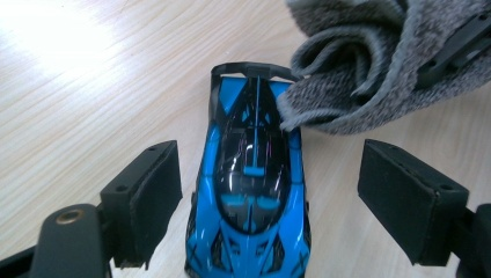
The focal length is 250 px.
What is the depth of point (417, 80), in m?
0.12
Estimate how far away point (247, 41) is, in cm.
25.1
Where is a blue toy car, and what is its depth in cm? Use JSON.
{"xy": [248, 234], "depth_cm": 13.3}
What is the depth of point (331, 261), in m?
0.15
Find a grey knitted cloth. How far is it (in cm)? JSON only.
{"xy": [375, 37], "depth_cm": 10.3}
